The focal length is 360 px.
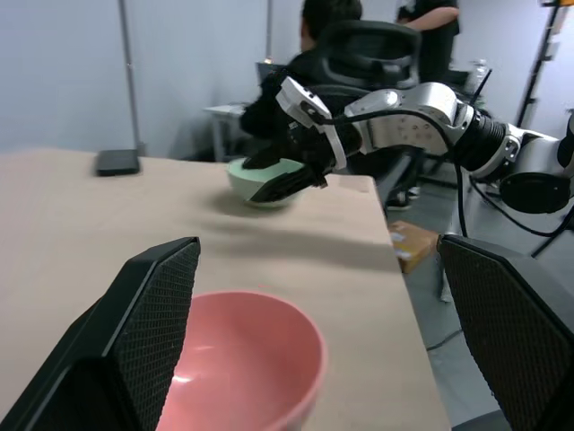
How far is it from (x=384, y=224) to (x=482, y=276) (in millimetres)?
439

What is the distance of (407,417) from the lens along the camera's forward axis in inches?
9.20

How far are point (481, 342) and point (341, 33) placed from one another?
34.72 inches

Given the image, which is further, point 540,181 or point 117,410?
point 540,181

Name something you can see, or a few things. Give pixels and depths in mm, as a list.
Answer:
- dark office chair [372,56]: 843 mm
- small round pale mint-green bowl [246,182]: 504 mm

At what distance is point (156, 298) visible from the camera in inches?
2.89

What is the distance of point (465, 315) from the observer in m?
0.088

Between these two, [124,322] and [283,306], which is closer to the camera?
[124,322]

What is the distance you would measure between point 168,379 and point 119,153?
759 millimetres

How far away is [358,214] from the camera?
1.777ft

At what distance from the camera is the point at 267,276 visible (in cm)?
37.7

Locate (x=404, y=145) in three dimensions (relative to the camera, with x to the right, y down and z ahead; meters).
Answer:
(0.142, -0.087, 0.429)

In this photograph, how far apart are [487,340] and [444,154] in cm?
34.7

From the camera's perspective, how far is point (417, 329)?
0.316m

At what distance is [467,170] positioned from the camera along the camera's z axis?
0.391m

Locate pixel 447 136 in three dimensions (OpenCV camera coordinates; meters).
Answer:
(0.167, -0.085, 0.367)

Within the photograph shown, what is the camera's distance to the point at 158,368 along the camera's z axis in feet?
0.238

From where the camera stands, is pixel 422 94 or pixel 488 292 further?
pixel 422 94
